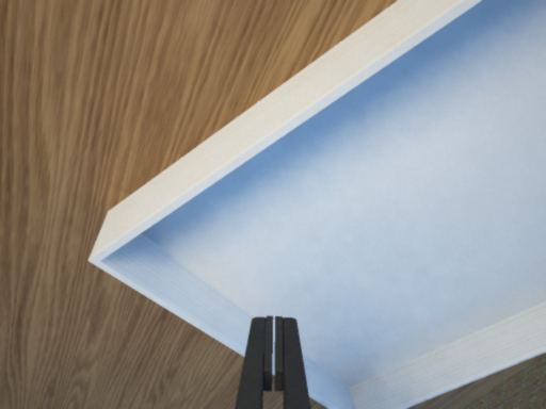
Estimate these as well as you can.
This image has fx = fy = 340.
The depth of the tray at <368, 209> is 22 cm.
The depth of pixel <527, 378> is 213 cm.
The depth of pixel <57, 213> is 20 cm.
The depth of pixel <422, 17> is 13 cm.
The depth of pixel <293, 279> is 25 cm.
